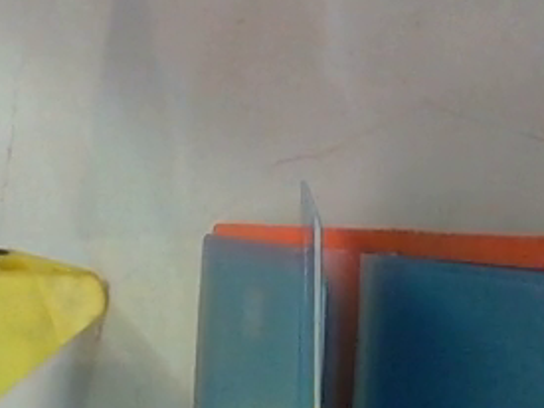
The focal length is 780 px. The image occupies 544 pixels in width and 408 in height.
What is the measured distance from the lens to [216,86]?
0.215 m

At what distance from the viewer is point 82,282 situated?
267 millimetres

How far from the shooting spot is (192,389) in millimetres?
213

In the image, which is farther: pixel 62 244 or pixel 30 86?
pixel 30 86

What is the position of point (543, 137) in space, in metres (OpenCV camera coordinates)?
(0.042, -0.010, 0.119)

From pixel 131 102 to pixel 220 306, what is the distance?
0.333ft

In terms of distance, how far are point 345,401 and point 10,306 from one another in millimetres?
149

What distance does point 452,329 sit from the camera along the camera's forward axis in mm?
123

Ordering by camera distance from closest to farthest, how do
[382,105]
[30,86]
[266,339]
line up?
[382,105] < [266,339] < [30,86]

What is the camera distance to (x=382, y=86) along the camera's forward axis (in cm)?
15.3

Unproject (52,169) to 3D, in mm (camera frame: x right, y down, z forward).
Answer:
(-95, -15, 342)

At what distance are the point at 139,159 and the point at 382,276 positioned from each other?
0.137 meters

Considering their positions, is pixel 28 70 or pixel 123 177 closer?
pixel 123 177

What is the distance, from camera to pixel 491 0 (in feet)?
0.426

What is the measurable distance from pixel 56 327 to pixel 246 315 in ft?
0.358

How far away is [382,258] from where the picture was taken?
14.0 cm

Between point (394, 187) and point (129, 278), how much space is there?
13.4 centimetres

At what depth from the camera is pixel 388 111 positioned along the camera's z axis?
151 millimetres

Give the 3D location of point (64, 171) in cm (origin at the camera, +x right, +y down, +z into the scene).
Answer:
(-8.6, -1.4, 32.8)

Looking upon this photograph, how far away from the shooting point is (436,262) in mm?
128

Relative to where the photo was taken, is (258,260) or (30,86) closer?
(258,260)

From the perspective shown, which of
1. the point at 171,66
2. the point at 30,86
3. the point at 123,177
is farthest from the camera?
the point at 30,86

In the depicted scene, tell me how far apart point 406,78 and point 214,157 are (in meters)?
0.077
